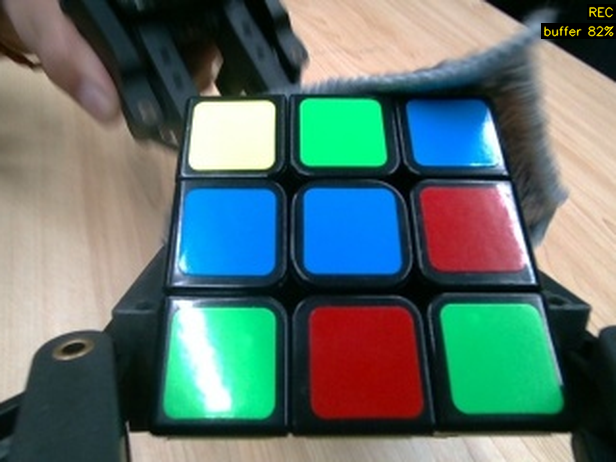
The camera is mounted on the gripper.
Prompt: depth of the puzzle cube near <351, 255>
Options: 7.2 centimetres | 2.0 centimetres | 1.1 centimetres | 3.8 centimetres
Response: 7.2 centimetres

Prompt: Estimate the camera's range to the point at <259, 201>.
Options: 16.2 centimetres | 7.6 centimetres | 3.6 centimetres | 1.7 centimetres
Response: 7.6 centimetres

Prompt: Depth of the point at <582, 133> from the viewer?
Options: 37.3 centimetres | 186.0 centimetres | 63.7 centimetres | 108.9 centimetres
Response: 37.3 centimetres

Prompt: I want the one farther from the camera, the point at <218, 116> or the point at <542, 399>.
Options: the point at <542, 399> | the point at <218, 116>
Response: the point at <218, 116>

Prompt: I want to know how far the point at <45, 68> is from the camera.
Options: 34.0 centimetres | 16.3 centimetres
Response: 16.3 centimetres

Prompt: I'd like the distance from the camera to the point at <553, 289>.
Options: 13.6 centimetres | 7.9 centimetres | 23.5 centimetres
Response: 7.9 centimetres

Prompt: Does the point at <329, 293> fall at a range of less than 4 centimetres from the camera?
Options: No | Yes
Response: No

